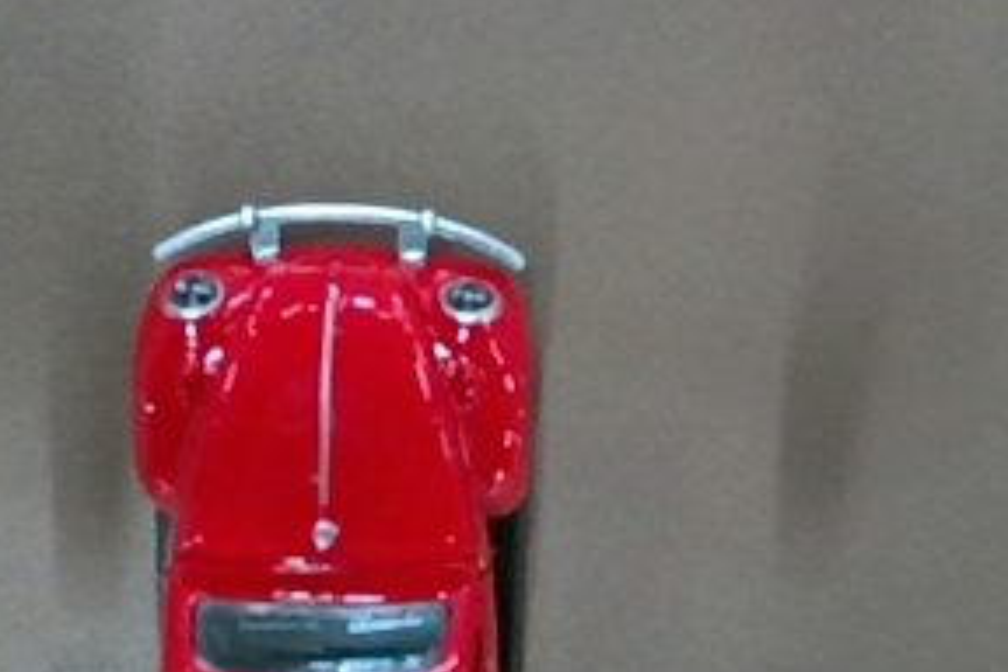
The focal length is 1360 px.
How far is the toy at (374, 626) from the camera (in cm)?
14.8
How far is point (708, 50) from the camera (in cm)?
16.6
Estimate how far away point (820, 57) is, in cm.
16.7
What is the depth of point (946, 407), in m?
0.174
